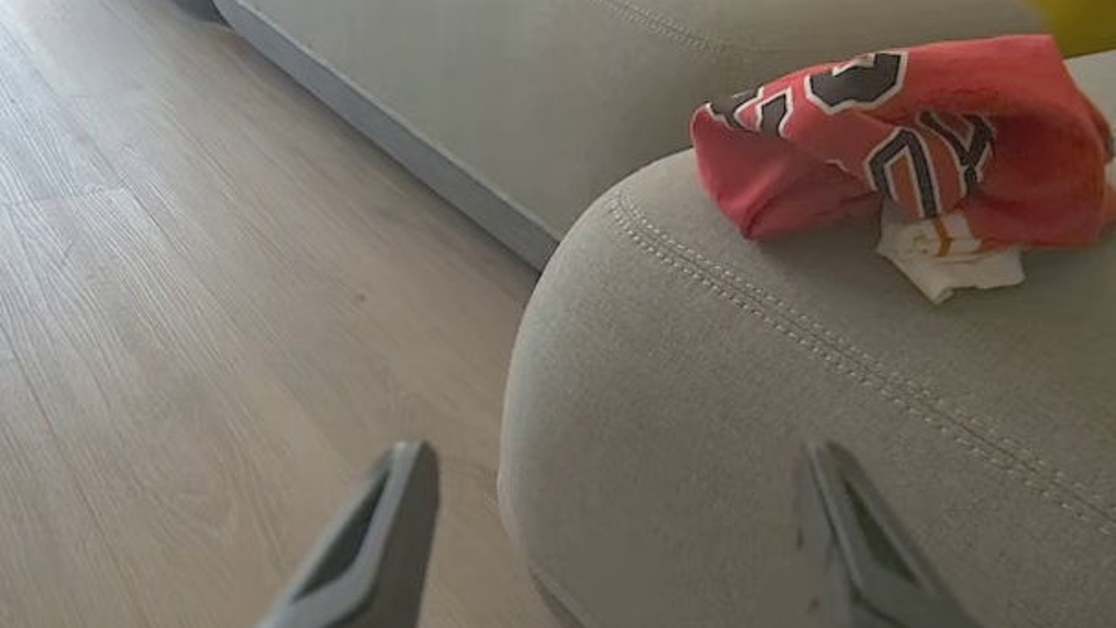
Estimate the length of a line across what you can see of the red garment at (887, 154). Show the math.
Physical size ≈ 16.3 cm
Edges: (700, 172), (1109, 135)
Size in pixels = sqrt((1109 - 700)^2 + (172 - 135)^2) = 411 px
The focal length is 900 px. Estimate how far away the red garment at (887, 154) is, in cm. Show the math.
Depth = focal length * physical size / size in pixels = 900 * 16.3 / 411 = 35.7 cm
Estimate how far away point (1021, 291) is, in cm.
36.7
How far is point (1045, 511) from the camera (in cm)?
31.2
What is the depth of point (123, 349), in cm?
82.4
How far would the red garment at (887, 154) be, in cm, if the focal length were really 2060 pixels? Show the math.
Depth = focal length * physical size / size in pixels = 2060 * 16.3 / 411 = 81.7 cm
